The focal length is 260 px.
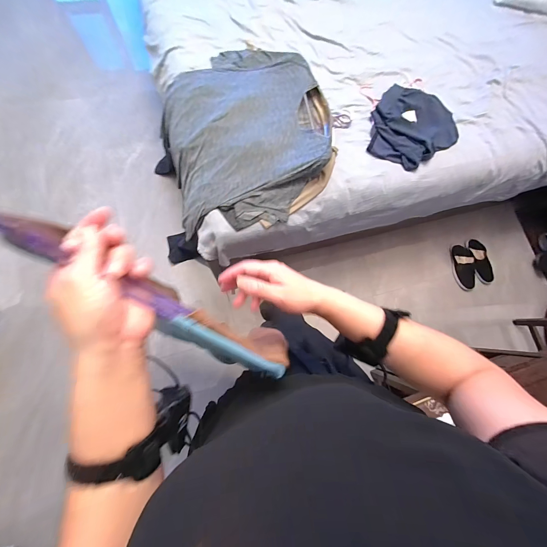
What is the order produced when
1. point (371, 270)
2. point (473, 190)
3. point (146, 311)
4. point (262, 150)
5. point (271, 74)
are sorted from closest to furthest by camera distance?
point (146, 311) → point (262, 150) → point (271, 74) → point (473, 190) → point (371, 270)

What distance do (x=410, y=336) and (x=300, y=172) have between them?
0.65 m

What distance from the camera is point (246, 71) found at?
2.974 feet

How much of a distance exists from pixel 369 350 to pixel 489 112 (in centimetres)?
128.0

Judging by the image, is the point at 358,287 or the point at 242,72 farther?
the point at 358,287

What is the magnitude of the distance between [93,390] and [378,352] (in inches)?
12.50

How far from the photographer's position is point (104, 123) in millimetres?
1460

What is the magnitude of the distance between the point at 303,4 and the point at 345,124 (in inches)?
21.78

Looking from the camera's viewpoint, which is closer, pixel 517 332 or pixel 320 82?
pixel 320 82

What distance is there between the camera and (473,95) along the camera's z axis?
106.0 centimetres

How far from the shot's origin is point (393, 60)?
105.8 cm

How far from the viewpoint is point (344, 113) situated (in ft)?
3.14

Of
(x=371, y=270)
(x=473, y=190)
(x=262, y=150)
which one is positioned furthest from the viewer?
(x=371, y=270)

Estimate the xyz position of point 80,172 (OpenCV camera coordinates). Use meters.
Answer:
(-0.999, -0.521, 1.344)

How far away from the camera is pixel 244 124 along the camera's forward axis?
85.6cm

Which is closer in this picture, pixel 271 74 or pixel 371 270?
pixel 271 74

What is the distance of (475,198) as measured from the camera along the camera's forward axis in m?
1.13

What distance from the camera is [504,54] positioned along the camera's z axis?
115.7 cm

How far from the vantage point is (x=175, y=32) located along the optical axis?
93.2cm

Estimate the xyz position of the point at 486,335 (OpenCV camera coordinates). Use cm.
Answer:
(123.6, 35.8, 150.7)

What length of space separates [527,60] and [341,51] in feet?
2.79

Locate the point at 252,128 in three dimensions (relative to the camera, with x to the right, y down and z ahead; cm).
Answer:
(-7.0, -48.1, 85.8)

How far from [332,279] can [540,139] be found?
106.5 centimetres
